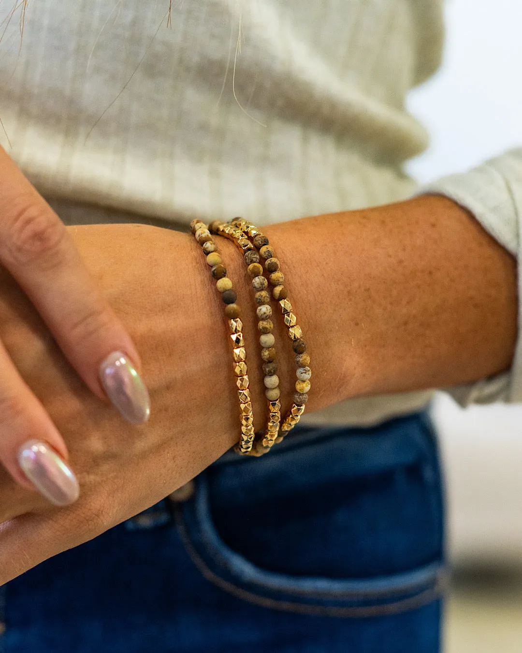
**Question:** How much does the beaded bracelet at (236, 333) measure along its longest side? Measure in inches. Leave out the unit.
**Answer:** 2.4

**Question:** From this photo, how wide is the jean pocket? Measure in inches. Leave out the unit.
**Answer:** 3.7

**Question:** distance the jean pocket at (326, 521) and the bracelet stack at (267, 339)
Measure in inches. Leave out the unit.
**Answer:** 4.3

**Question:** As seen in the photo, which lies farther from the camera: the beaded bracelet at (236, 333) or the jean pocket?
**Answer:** jean pocket

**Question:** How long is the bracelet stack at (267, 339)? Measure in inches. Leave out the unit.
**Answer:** 2.3

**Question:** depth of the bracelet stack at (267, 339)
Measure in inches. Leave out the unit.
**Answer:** 8.1

